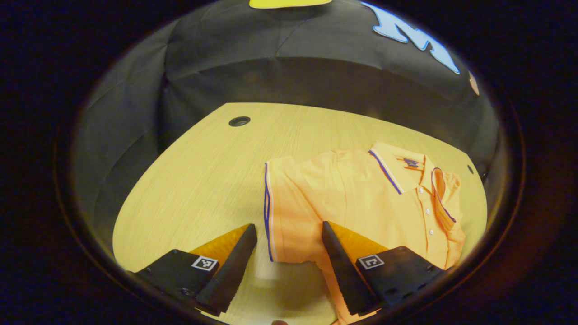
I'm wondering how far the surface at [223, 207] is from the surface at [387, 81].
A: 2104 millimeters
B: 1071 millimeters
C: 4133 millimeters
D: 545 millimeters
=> D
Looking at this photo, what's the depth of the surface at [223, 206]?
A: 687 millimeters
B: 185 millimeters
C: 96 millimeters
D: 357 millimeters
=> B
Depth-wise, which is further back, the surface at [223, 207] or the surface at [374, 107]?
A: the surface at [374, 107]
B: the surface at [223, 207]
=> A
Estimate depth: the surface at [203, 214].
A: 102 millimeters
B: 287 millimeters
C: 61 millimeters
D: 171 millimeters
=> D
Length of the straight line joining the surface at [223, 206] and the surface at [379, 86]?
A: 199 millimeters
B: 522 millimeters
C: 322 millimeters
=> B
So how far away from us is the surface at [379, 86] in this picture?
A: 159 millimeters
B: 41 millimeters
C: 314 millimeters
D: 81 millimeters
=> C
How do the surface at [387, 81] and the surface at [266, 174] compare, which is closer to the camera?
A: the surface at [387, 81]
B: the surface at [266, 174]
=> B
If you measured straight from the surface at [266, 174] to the surface at [203, 214] with a ruler, what would you get?
A: 29 millimeters
B: 120 millimeters
C: 59 millimeters
D: 244 millimeters
=> B
